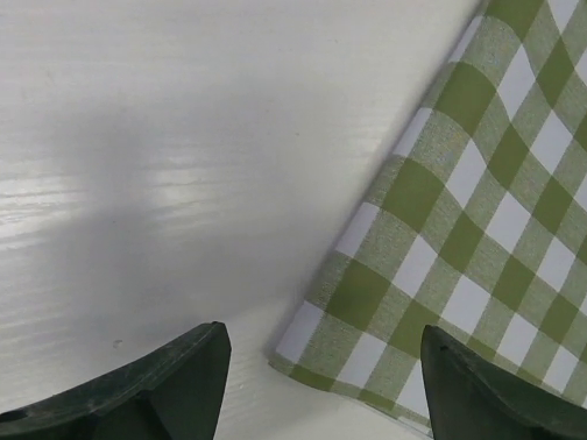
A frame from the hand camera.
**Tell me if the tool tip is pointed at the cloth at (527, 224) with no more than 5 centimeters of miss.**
no

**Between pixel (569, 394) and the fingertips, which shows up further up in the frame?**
the fingertips

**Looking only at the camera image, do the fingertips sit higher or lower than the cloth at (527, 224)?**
lower

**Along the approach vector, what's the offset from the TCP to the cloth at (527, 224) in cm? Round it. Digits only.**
9

